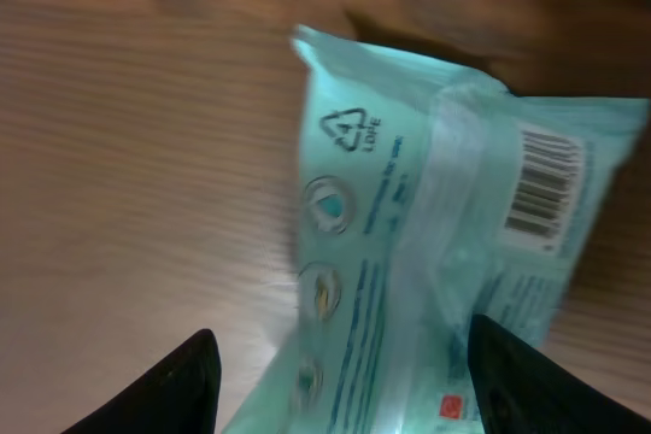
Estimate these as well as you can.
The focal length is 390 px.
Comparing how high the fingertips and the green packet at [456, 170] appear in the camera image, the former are lower.
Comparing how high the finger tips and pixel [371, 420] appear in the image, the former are higher.
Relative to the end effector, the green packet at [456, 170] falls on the right.
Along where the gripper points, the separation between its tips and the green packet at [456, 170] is 1 inch.
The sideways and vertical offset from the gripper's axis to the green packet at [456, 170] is 3.2 cm right and 3.9 cm up.
